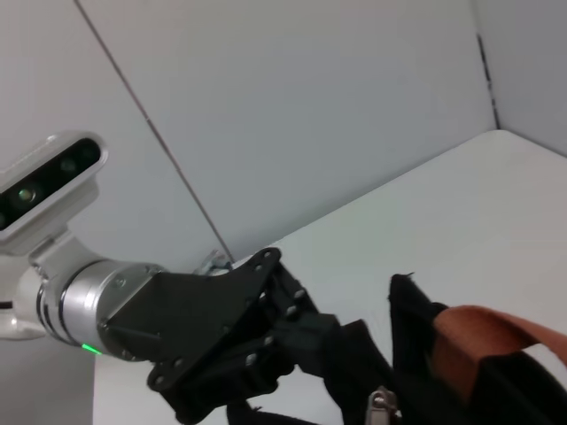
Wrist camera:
What's the distance to the surface at (446,150) from the camera position (mm)? Answer in JSON.
Answer: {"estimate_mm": 736}
Between the surface at (66,237) and the surface at (29,356), what's the distance (mm)? Answer in JSON.
Answer: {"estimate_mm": 481}
Say the depth of the surface at (29,356). (in mm) Answer in JSON.
Answer: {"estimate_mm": 692}
Guess how far the surface at (66,237) is from the lens. (in mm) Answer in JSON.
Answer: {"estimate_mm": 294}
How far off is the surface at (351,230) from whoever took this picture (mm)? Answer in JSON.
Answer: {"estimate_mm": 663}
How far is the surface at (423,128) from where the picture was taken (mm)? Answer in JSON.
Answer: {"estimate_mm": 712}
Please identify which of the surface at (260,81) and the surface at (379,158) is nearest the camera. Answer in JSON.
Answer: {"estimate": "surface at (260,81)"}
How much distance lies between the surface at (446,150) and the surface at (351,230), point to point (mm)? Answer in JSON.
Answer: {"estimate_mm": 189}
